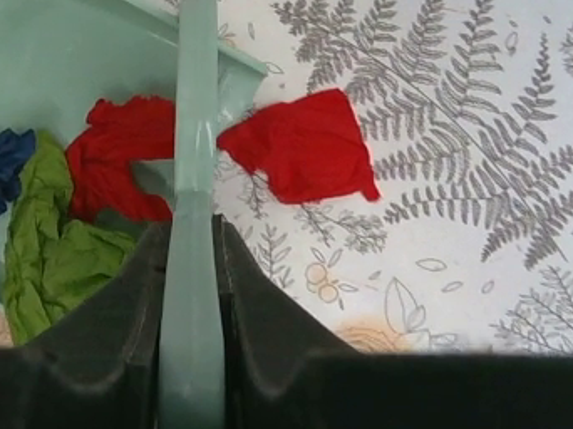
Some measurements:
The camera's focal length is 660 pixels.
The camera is 28.3 centimetres above the table.
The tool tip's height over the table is 13.8 centimetres.
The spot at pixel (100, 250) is 2.9 centimetres above the table.
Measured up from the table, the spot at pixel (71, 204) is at 1.7 centimetres.
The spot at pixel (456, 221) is 0.0 centimetres above the table.
